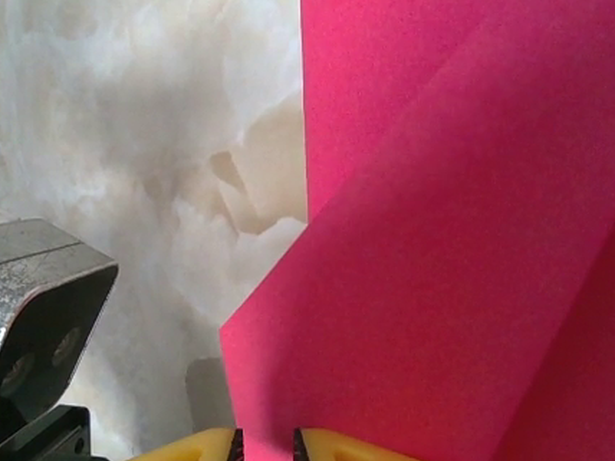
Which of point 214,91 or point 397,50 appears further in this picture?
point 214,91

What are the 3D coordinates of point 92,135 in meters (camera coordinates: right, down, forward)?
(-0.074, -0.033, 0.190)

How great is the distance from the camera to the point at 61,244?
0.394ft

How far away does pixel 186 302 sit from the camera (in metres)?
0.161

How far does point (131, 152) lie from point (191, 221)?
37mm

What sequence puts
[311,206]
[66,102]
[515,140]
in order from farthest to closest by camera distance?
[66,102] → [311,206] → [515,140]

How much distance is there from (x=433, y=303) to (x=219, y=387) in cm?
8.6

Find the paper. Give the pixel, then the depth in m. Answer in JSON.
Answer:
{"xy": [496, 252], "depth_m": 0.083}

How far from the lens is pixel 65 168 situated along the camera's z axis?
0.696 feet

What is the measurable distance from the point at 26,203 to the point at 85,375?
0.279 feet

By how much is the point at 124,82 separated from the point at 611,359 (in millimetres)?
146

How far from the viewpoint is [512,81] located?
79 mm

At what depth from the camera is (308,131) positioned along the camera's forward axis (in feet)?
0.373

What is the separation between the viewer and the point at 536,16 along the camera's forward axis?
7.8 cm

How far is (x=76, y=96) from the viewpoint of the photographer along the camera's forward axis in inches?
7.67

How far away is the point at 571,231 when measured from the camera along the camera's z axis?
78mm

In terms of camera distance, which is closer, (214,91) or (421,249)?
(421,249)

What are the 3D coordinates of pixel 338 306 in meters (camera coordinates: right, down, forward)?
(0.005, 0.012, 0.091)
